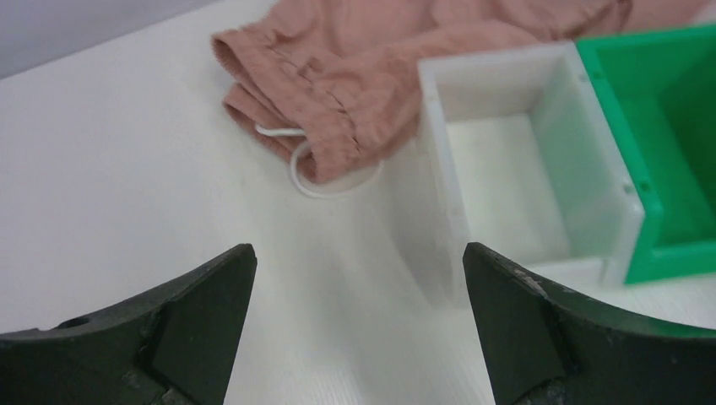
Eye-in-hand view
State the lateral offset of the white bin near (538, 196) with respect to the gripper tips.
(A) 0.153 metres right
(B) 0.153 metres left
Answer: A
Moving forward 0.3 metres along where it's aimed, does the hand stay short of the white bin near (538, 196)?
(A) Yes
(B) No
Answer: B
